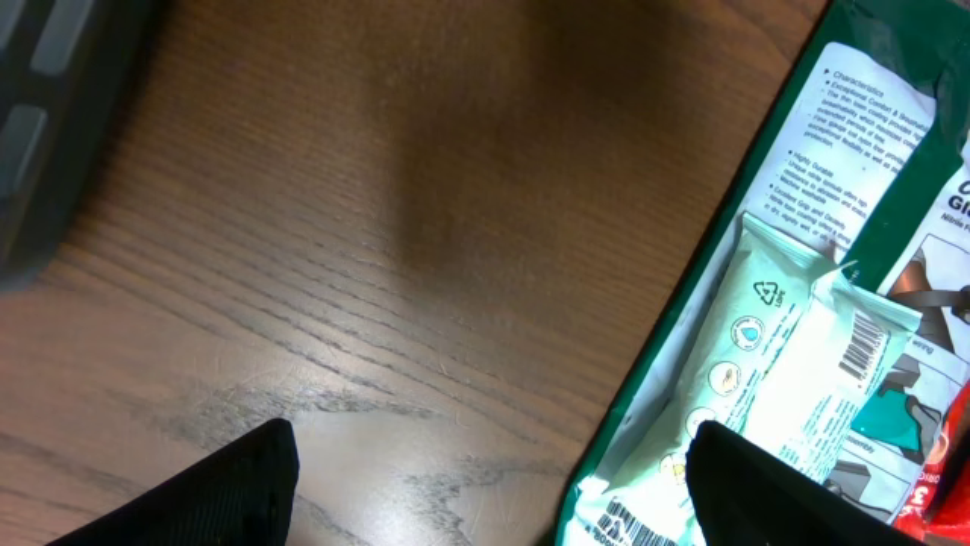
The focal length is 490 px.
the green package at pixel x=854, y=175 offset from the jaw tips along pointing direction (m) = 0.12
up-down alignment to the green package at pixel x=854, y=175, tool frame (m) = up by 0.02
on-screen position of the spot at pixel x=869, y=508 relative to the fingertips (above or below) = below
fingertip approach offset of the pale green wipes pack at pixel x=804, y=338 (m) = 0.08
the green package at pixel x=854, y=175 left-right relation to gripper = right
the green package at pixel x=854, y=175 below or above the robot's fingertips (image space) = above
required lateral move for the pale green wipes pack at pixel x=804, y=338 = right
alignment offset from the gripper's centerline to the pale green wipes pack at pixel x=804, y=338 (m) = right by 0.12, then down by 0.03
